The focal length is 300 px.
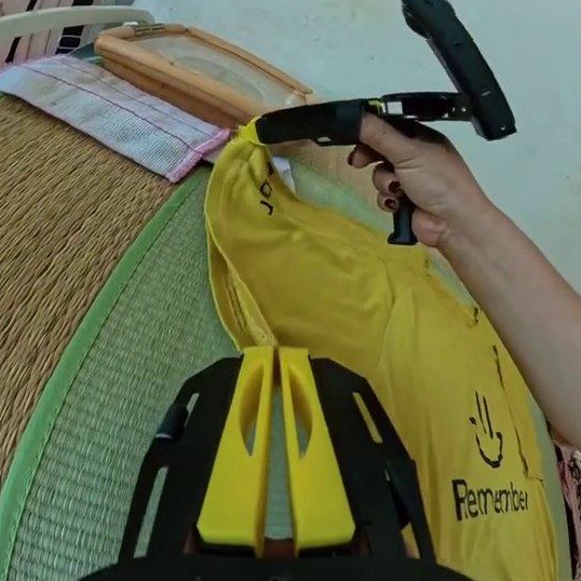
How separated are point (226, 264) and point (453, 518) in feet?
1.22

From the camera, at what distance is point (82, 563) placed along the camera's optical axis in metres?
0.09

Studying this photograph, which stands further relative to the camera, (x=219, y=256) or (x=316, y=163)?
(x=316, y=163)

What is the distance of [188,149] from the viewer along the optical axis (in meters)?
0.33

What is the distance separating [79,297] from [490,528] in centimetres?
55.6

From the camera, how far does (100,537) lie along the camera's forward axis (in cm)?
10.1

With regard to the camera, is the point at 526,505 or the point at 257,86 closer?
the point at 526,505

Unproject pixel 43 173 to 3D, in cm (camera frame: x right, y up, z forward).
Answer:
(-22.7, 12.6, 22.3)

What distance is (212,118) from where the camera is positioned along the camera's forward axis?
41.2cm

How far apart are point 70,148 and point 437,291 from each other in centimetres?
61.9

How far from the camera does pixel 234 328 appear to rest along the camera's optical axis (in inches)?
9.19

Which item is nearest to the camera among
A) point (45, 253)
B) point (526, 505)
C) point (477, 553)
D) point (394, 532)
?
point (394, 532)

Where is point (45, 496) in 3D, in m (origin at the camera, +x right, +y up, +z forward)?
(-0.129, -0.099, 0.099)

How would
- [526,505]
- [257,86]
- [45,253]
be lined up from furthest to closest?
[257,86] → [526,505] → [45,253]

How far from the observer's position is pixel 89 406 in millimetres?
143

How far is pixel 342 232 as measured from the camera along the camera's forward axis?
45.8cm

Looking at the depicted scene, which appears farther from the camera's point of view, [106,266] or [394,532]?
[106,266]

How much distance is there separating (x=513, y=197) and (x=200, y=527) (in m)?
1.09

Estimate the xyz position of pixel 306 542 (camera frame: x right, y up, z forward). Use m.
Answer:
(0.004, -0.054, 0.050)

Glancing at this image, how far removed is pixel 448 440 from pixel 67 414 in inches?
15.98

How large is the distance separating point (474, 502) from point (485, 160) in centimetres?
85.2

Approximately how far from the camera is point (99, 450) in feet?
0.43

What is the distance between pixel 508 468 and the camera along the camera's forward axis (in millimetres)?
398
